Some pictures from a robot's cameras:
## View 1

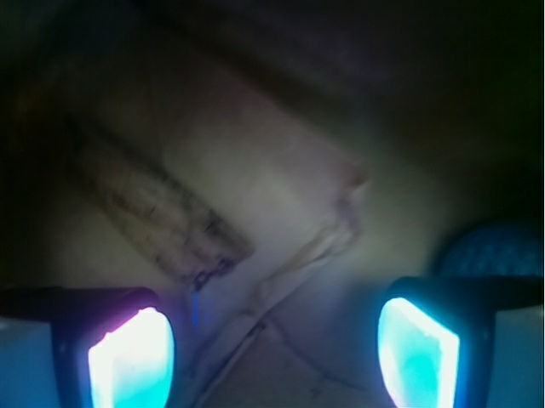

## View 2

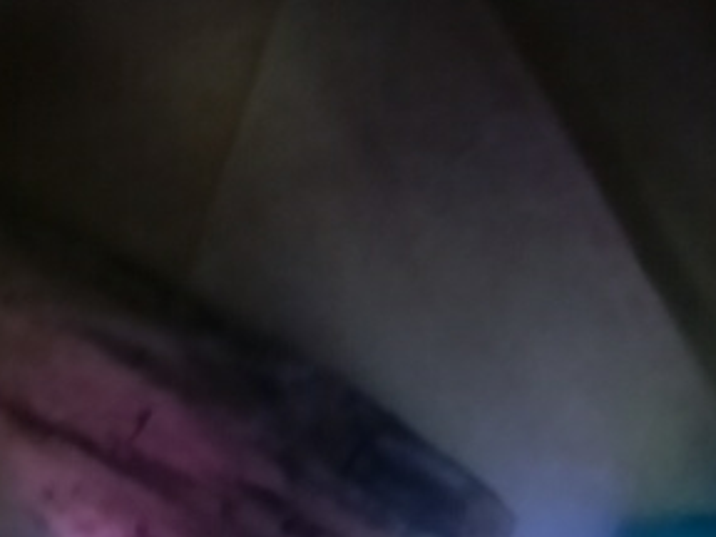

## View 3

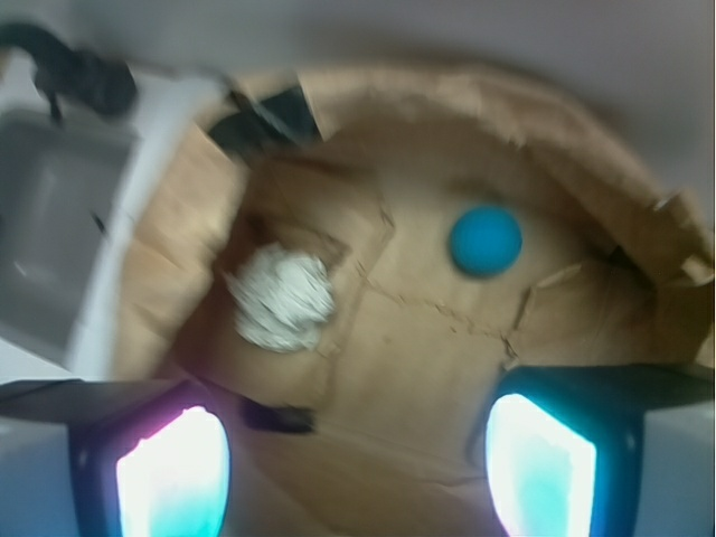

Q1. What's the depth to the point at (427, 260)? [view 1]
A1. 8.7 cm from the camera.

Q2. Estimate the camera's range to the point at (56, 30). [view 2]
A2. The camera is 9.6 cm from the point at (56, 30).

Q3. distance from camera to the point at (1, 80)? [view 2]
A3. Approximately 9.5 cm.

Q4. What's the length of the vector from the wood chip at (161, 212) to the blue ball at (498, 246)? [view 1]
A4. Approximately 10.6 cm.

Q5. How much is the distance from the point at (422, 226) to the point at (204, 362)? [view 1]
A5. 8.1 cm or so.

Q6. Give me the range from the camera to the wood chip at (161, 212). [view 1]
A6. It's 8.9 cm away.

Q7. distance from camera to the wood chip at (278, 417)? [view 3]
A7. Approximately 23.6 cm.

